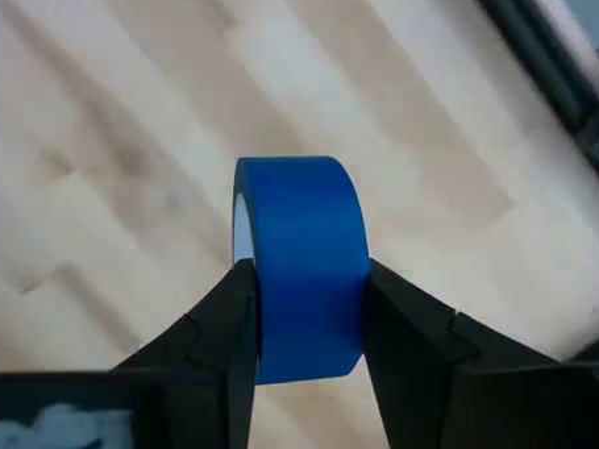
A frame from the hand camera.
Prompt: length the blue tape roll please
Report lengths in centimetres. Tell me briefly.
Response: About 5.7 cm.

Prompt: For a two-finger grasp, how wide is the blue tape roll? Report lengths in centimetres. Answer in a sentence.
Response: I'd say 2.6 cm.

